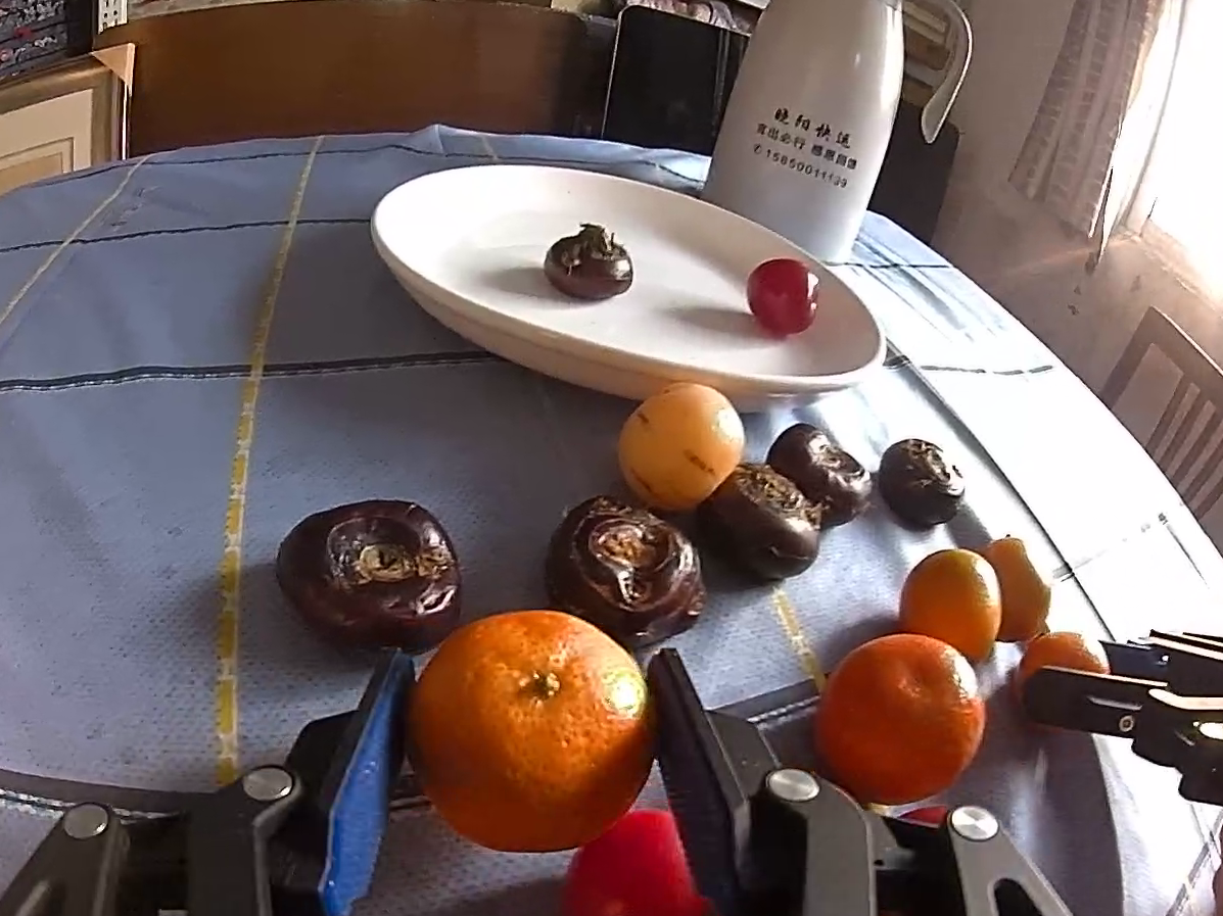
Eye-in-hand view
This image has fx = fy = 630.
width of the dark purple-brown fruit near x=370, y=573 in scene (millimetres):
46
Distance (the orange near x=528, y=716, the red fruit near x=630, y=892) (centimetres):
4
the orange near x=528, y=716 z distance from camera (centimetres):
10
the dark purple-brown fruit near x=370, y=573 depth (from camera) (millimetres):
147
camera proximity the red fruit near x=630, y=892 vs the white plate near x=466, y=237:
red fruit
